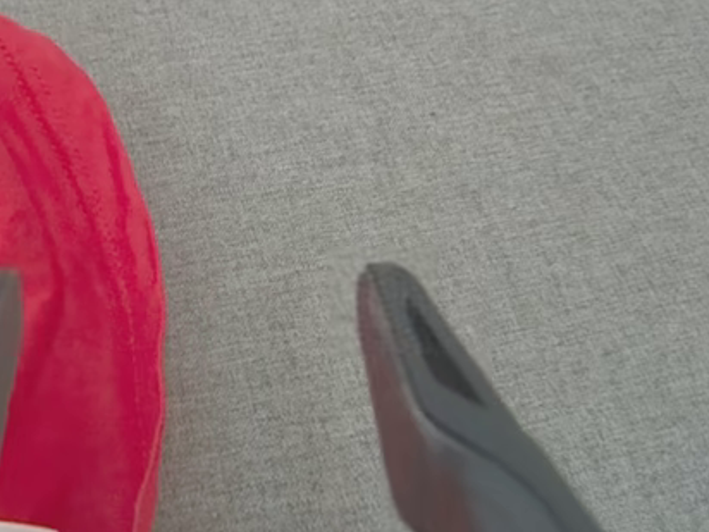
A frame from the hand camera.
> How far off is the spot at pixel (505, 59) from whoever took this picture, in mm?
265 millimeters
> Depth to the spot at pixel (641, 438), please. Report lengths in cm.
21.8 centimeters
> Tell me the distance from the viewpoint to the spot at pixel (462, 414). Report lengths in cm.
8.9 centimeters
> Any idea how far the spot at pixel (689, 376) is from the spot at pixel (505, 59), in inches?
4.1 inches
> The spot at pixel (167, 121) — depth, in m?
0.229 meters
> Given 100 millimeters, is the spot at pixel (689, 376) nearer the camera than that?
no
